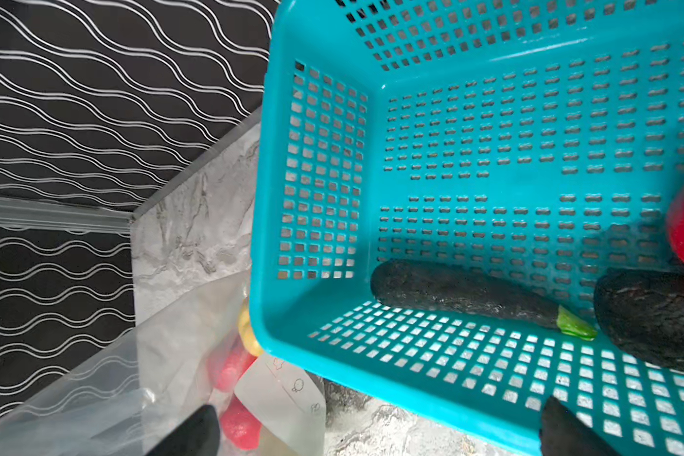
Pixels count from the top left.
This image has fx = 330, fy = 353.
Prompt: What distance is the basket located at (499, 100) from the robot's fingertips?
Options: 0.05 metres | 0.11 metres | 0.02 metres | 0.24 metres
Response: 0.24 metres

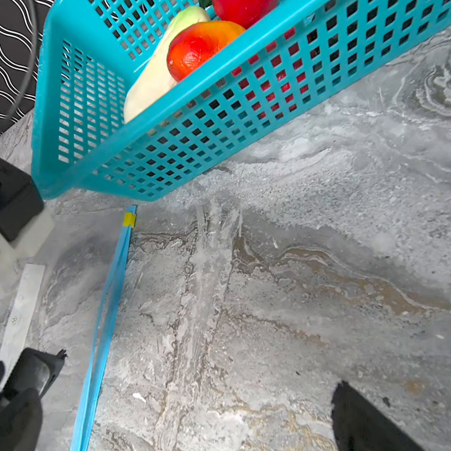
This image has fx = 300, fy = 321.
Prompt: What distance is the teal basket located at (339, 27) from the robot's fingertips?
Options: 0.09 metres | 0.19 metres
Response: 0.19 metres

